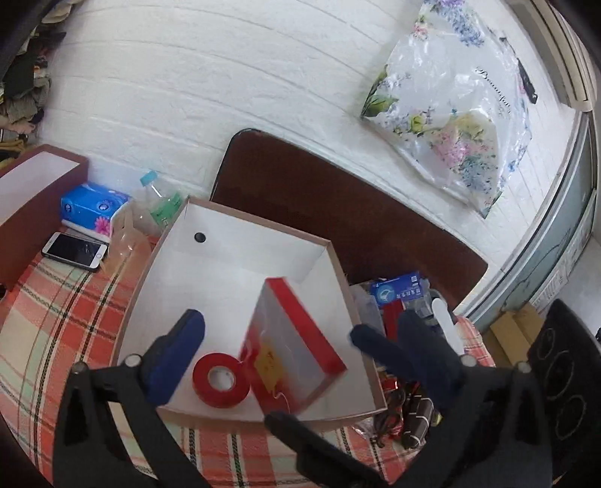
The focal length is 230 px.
the surface at column 384, row 88 depth estimate (cm) = 28.0
the surface at column 238, row 392 depth estimate (cm) = 23.1
the surface at column 380, row 273 depth estimate (cm) = 53.3
the surface at column 203, row 419 depth estimate (cm) = 12.9
the surface at column 309, row 156 depth estimate (cm) = 36.3
